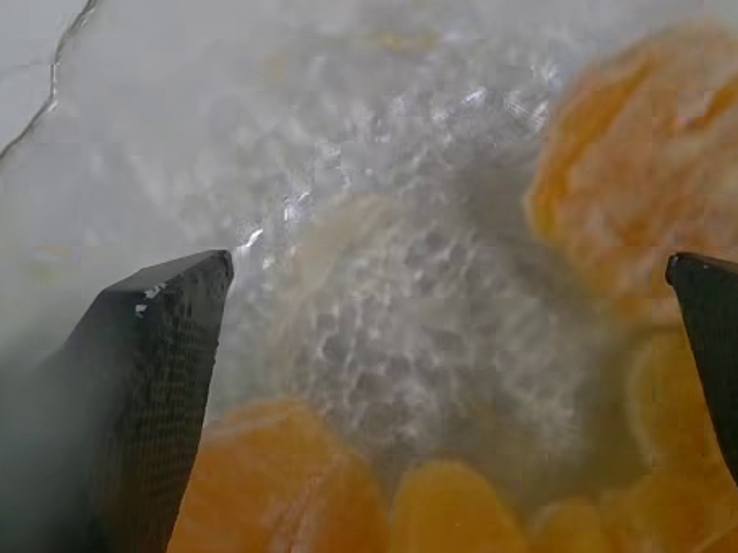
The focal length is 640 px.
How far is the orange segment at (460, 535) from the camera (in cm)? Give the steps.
Physical span ≈ 2.0 cm
Edge pixels: (391, 535), (523, 535)
Span in pixels = 523 - 391 = 132 px
Distance from the camera = focal length × physical span / span in pixels = 640 × 2.0 / 132 = 9.7 cm
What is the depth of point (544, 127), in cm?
16.6
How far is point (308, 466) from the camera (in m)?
0.104
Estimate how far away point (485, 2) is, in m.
0.182
